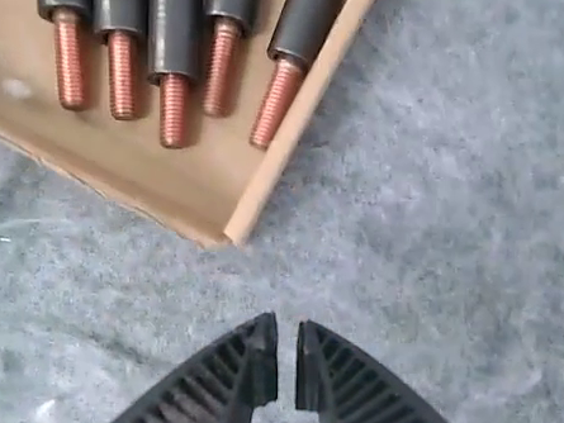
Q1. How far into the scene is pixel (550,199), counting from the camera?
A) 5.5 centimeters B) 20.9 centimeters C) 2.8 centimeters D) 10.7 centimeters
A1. B

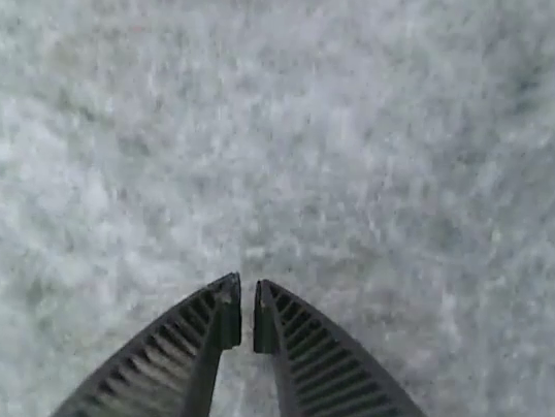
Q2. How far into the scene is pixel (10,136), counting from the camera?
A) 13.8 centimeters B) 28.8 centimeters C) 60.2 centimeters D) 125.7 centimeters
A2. A

